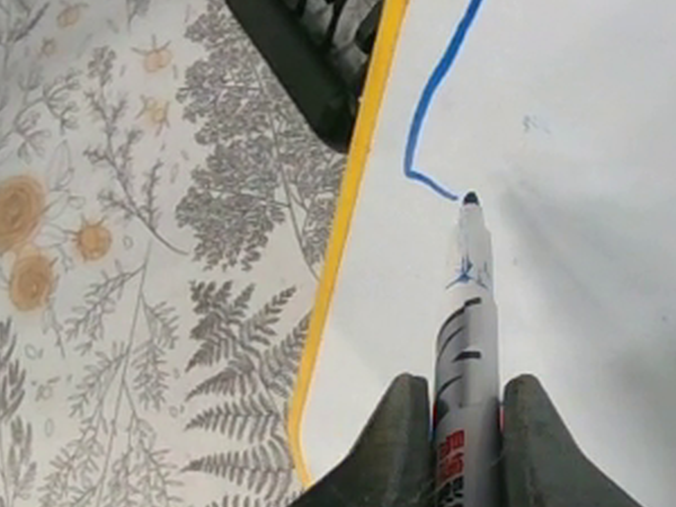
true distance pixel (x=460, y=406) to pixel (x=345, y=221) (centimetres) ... 15
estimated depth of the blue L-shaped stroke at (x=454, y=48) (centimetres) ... 20
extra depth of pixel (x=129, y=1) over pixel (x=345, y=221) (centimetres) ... 25
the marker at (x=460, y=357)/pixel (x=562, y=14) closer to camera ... marker at (x=460, y=357)
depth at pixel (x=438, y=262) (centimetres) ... 23
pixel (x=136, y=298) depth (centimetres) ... 46
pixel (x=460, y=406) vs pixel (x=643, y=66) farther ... pixel (x=643, y=66)
